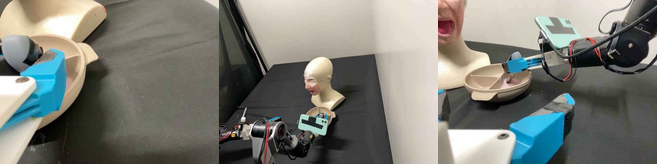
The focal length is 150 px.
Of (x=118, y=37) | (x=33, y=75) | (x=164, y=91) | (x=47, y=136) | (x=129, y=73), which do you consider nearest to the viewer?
(x=33, y=75)

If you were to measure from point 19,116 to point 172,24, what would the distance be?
33.3 cm

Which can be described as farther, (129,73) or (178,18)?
(178,18)

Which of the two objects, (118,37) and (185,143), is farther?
(118,37)

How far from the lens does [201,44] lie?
0.857 feet

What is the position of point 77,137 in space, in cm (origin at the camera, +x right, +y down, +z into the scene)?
(-4.1, 6.8, 17.5)

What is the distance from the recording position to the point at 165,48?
0.878ft

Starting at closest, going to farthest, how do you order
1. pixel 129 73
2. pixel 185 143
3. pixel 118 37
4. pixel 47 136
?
pixel 185 143 < pixel 47 136 < pixel 129 73 < pixel 118 37

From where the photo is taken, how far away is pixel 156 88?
20.9cm

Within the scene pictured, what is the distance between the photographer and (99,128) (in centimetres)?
18.0

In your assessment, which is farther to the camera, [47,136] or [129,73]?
[129,73]

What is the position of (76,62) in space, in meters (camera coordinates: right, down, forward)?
(-0.052, -0.026, 0.216)

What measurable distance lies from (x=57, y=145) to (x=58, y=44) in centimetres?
15.3

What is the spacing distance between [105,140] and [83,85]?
9.3 cm

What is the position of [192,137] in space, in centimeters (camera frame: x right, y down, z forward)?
(8.7, 6.2, 16.0)

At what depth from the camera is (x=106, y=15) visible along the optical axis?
0.38 meters

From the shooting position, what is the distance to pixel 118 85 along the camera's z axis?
0.22 metres

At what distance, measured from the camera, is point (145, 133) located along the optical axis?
16.9 cm

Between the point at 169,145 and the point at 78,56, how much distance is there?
158mm

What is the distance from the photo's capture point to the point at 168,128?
170 millimetres

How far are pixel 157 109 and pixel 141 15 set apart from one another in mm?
262

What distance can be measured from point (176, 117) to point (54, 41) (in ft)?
0.70

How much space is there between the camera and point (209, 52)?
0.810ft
